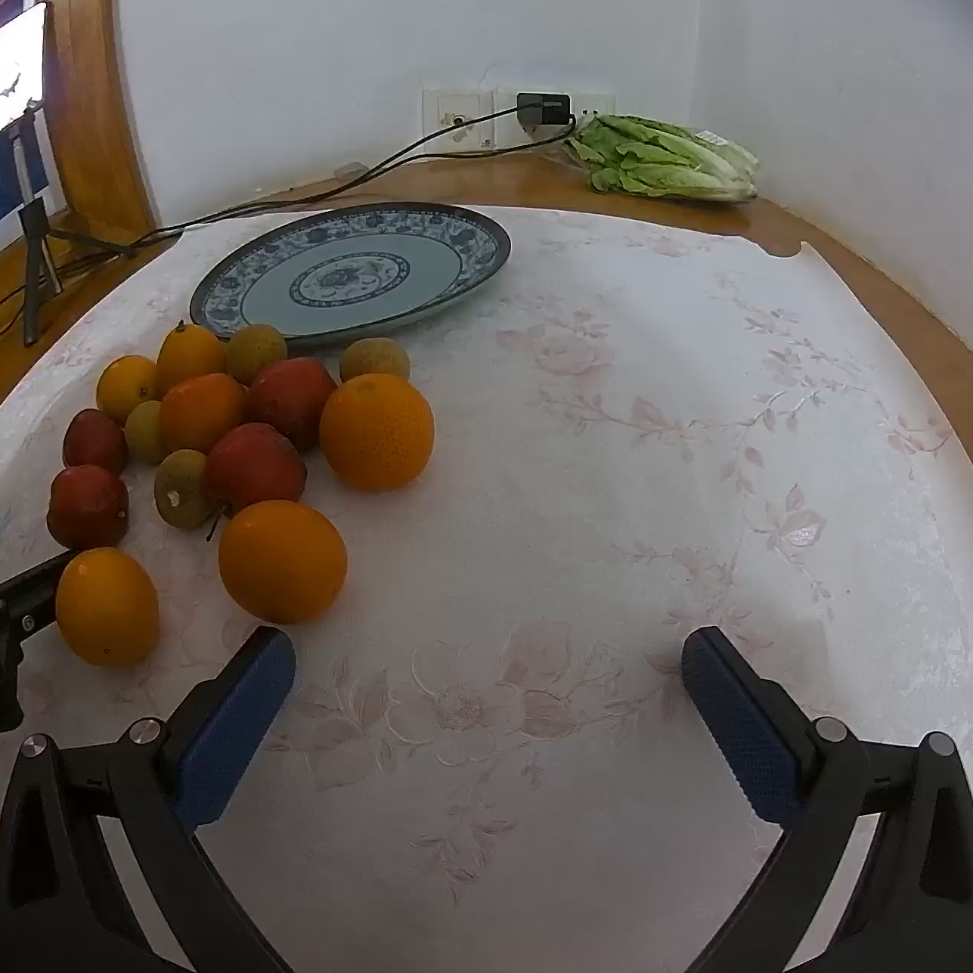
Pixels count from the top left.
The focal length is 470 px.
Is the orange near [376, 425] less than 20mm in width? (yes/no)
no

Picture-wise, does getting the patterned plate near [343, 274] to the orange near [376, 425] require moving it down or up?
down

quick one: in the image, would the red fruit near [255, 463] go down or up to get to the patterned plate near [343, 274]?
up

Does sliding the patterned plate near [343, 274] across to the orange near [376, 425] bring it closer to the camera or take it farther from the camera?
closer

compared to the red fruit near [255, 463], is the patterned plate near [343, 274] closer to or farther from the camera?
farther

